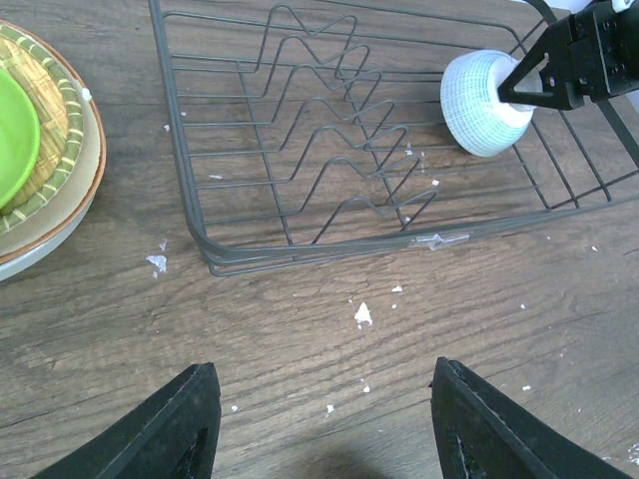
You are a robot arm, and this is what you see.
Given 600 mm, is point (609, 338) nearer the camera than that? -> Yes.
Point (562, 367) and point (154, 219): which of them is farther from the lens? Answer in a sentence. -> Point (562, 367) is farther.
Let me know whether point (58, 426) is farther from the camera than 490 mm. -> No.
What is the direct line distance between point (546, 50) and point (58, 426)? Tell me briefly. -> 430 mm or so.
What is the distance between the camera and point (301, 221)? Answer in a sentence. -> Point (301, 221) sits about 338 mm away.
